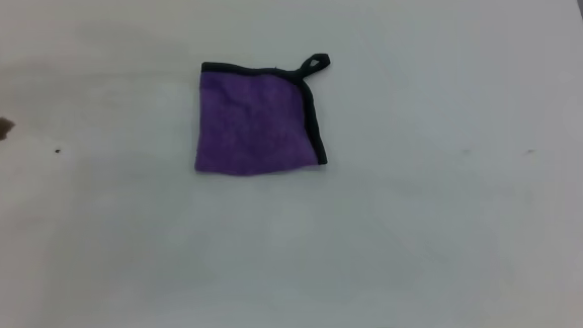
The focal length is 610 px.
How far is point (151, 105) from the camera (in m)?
0.586
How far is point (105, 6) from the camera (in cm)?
64.7
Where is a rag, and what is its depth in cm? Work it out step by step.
Position in the image: (257, 121)
Edges: (199, 112), (314, 115)
Size in pixels = √((314 − 199)² + (115 − 112)²) = 115 px
Actual size ≈ 10.7 cm
Depth = focal length × actual size ÷ size in pixels = 610 × 10.7 ÷ 115 = 56.8 cm
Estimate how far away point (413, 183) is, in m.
0.549
